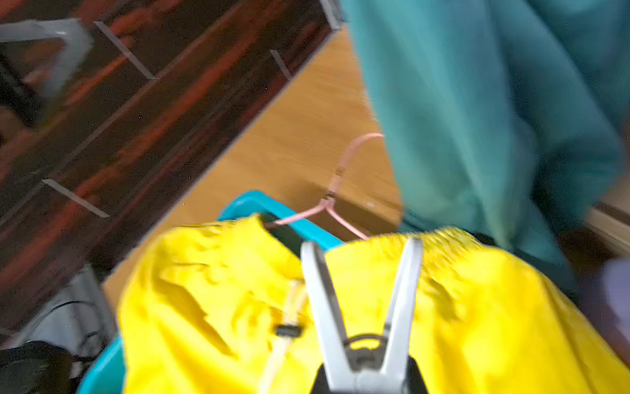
Comparing how far pixel <614, 334> and the grey peg seen at <360, 371> are from the camera, the nearer is the grey peg seen at <360, 371>.
Compared with pixel <519, 294>, pixel <111, 143> is farther from the lens by forty-seven centimetres.
In this image, the depth of pixel <421, 73> is roughly fifteen centimetres.
Comparing pixel <126, 368> and pixel <499, 331>, the more distant object is pixel <126, 368>.
From the look of it, pixel <447, 364> is twenty-one centimetres from the camera.
The distance from the grey peg seen at <360, 371> to pixel <126, 368> is forty centimetres.
The direct distance between pixel <499, 331> and pixel <447, 364> works out to four centimetres.
